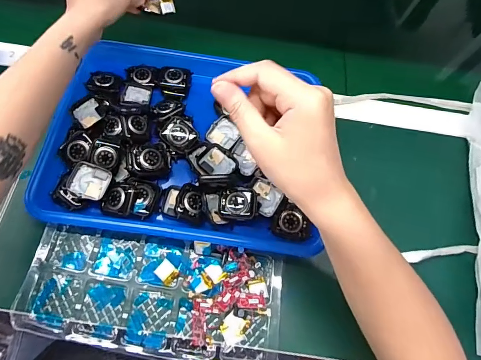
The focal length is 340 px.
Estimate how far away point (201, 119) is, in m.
0.401
